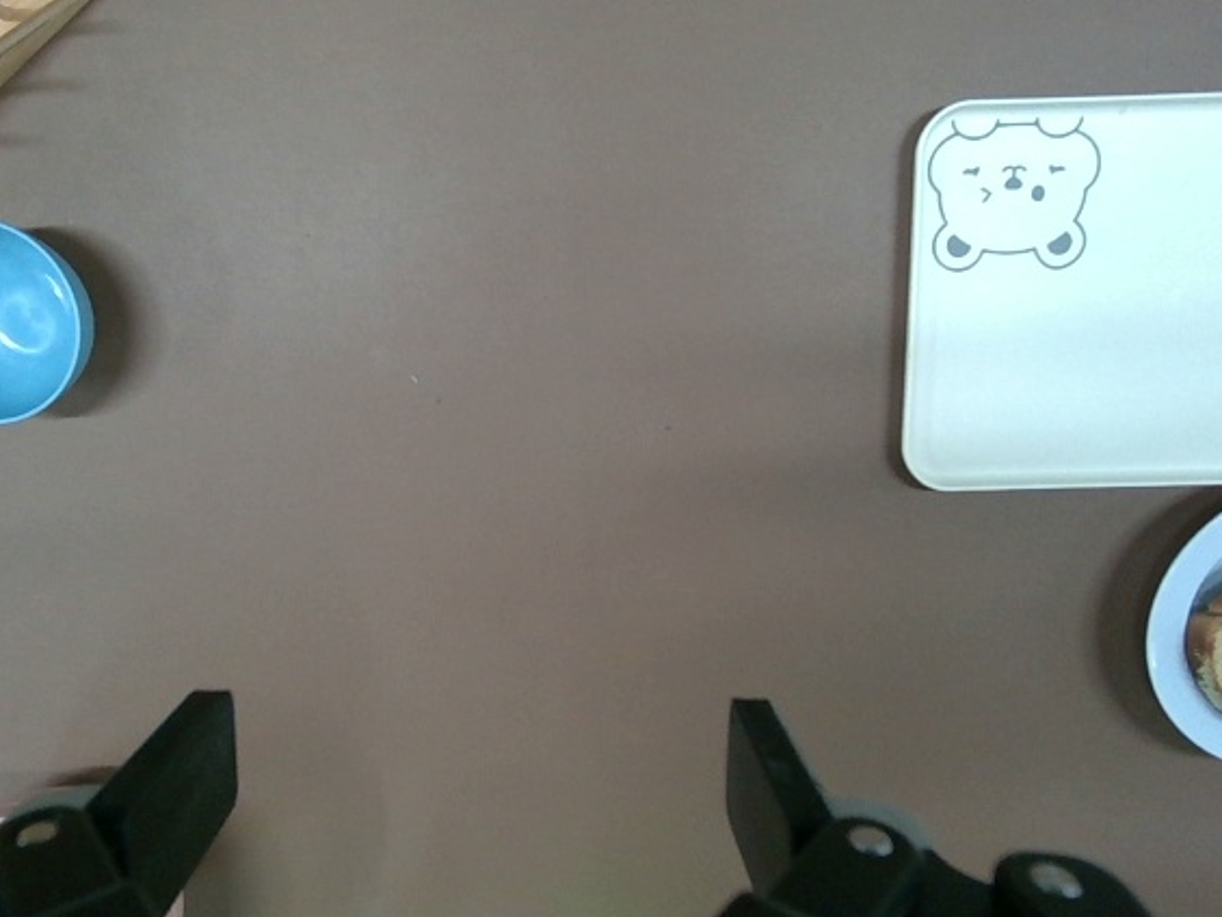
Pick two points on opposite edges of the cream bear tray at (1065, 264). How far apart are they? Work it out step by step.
Real size ≈ 26.6 cm
Opposite edges: (1061, 100), (1061, 485)
Size in pixels = 485 − 100 = 385 px
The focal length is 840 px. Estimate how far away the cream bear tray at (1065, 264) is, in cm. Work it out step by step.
Depth = focal length × real size ÷ size in pixels = 840 × 26.6 ÷ 385 = 58.0 cm
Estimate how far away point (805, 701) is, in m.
0.634
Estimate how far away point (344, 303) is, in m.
0.593
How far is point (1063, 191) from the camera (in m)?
0.568
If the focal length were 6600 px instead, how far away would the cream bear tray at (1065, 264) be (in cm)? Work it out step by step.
Depth = focal length × real size ÷ size in pixels = 6600 × 26.6 ÷ 385 = 456.0 cm
